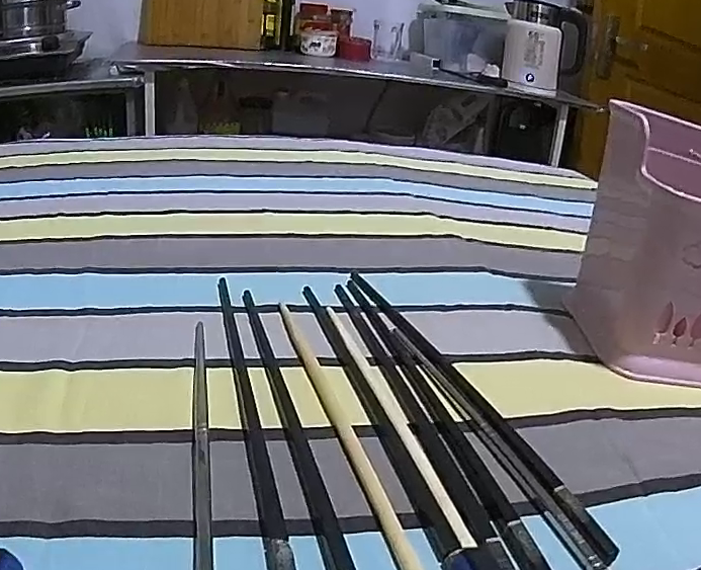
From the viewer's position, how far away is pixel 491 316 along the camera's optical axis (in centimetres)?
37.5

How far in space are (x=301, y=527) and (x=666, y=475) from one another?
18.0 cm

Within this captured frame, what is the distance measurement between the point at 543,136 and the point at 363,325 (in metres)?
1.497

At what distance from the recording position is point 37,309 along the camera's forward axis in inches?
12.45

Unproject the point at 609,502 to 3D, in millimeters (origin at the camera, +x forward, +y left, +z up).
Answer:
(242, -116, -88)

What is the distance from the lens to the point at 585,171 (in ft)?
5.584

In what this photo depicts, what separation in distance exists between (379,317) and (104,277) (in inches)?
6.61

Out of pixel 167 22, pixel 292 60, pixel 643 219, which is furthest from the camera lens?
pixel 167 22

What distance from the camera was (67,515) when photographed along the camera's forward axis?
0.194 m

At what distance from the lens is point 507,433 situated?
271 millimetres

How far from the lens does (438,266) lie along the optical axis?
0.430 meters

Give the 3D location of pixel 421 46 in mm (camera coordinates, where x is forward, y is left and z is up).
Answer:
(1763, -232, 716)

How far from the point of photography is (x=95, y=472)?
0.217m

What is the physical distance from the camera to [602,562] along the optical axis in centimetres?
21.0

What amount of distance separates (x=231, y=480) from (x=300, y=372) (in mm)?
81

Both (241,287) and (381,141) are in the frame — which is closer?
(241,287)

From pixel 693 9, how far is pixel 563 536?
192.1cm

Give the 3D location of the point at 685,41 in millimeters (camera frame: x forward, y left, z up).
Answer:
(1603, -1046, 772)

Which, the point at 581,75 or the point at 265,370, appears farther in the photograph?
the point at 581,75

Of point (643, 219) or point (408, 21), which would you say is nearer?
point (643, 219)

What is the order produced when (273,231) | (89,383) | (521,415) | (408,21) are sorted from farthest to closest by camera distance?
1. (408,21)
2. (273,231)
3. (521,415)
4. (89,383)

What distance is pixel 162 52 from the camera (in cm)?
140.5

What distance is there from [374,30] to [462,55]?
27.8cm
